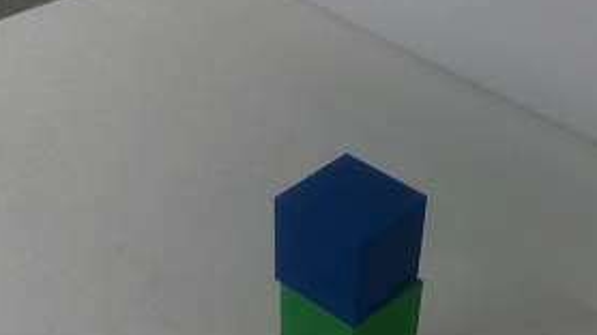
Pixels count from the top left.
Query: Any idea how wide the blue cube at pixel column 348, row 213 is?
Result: About 76 millimeters.
